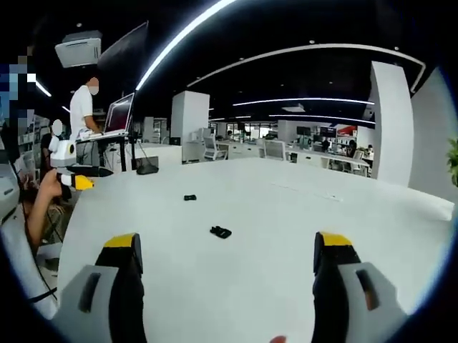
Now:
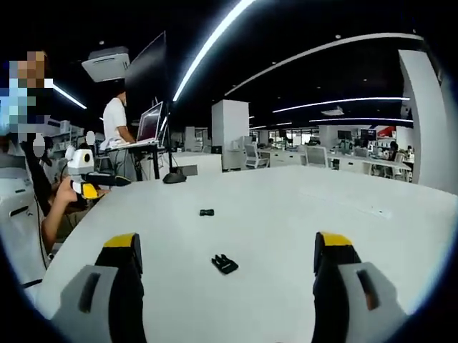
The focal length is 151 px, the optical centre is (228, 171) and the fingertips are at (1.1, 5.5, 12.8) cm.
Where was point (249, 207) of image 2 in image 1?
[224, 194]
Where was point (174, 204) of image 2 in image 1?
[158, 192]
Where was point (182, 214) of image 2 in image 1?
[167, 202]
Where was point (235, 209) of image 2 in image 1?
[213, 195]
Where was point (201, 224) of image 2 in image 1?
[187, 209]
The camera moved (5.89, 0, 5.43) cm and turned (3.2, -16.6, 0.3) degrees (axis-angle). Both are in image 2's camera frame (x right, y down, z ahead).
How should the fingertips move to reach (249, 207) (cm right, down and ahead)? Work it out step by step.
Match in image 1: (224, 194)
Lens distortion: small
Without the rotation = (224, 194) rotated by (-3.2, 16.6, -0.3) degrees = (269, 204)
Shift in x = 269 - 249 = 20 px
Pixels from centre = 269 - 228 = 41 px
Depth = (focal length * move right - pixels from centre * move ahead) / shift = (151 * 5.89 - 41 * 5.43) / 20 = (889.39 - 222.63) / 20 = 666.76 / 20 = 33.3 cm
Right of the camera ≈ 4.7 cm
Down from the camera ≈ 8.3 cm
Offset = (right, down, depth) - fingertips = (4.7, 8.3, 33.3) - (1.1, 5.5, 12.8) = (3.6, 2.8, 20.5) cm
If I closed now, would that point be between the fingertips? no
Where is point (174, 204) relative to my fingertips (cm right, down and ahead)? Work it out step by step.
Match in image 1: (158, 192)
Lens distortion: too large to triangulate
Depth ≈ 35.3 cm
Right of the camera ≈ -13.3 cm
Down from the camera ≈ 8.2 cm
Offset = (right, down, depth) - fingertips = (-13.3, 8.2, 35.3) - (1.1, 5.5, 12.8) = (-14.4, 2.7, 22.5) cm
If I closed now, would that point be between the fingertips? no
